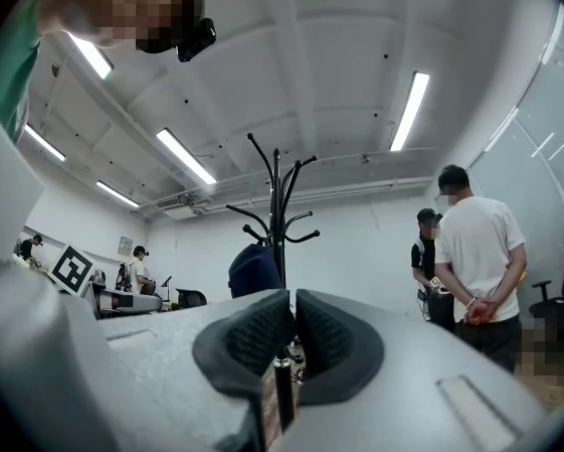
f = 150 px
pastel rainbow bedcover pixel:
not in the image
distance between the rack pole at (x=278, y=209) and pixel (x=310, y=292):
16.5 inches
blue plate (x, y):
not in frame
